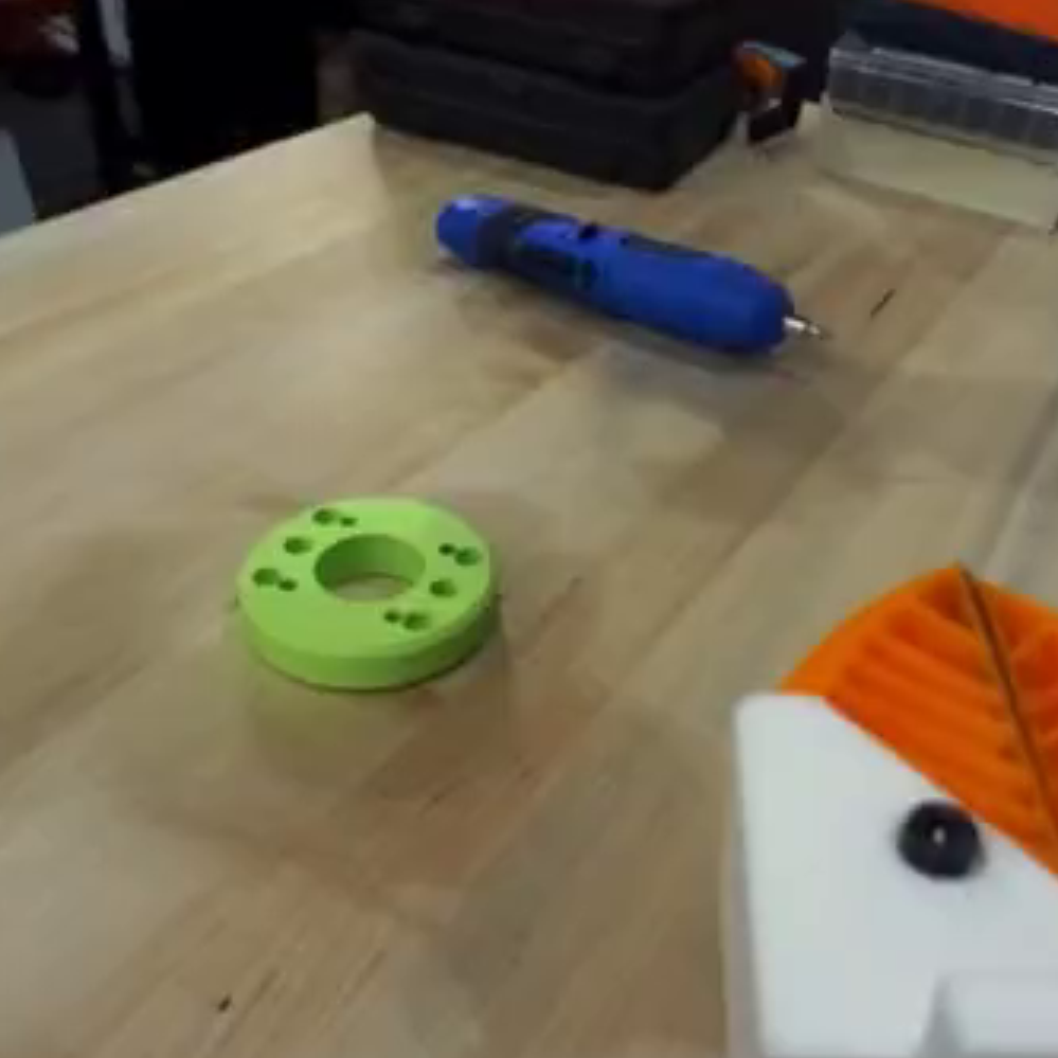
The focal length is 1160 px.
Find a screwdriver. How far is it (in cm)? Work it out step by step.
Position in the image: (608, 271)
Opposite edges: (441, 211), (805, 333)
Size in the image = √((805 - 441)² + (333 - 211)²) = 384 px
Actual size ≈ 21.5 cm
Distance = focal length · actual size / size in the image = 1160 · 21.5 / 384 = 64.9 cm
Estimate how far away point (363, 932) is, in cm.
32.0
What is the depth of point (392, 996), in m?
0.306
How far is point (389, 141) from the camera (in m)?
0.808
